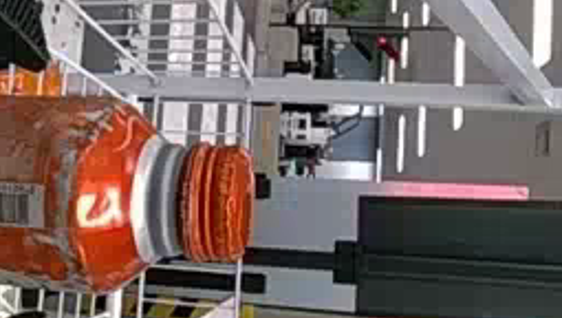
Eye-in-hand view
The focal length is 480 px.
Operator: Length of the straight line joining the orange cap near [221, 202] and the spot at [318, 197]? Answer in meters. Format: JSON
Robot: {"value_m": 1.95}
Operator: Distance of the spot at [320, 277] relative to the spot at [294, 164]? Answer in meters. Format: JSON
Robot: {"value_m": 6.50}
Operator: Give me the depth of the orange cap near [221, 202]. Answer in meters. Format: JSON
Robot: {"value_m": 0.14}
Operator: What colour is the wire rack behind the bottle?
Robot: The wire rack is white.
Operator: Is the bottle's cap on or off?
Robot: The cap is on.
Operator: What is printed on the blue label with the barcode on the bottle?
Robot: The barcode label is white, not blue.
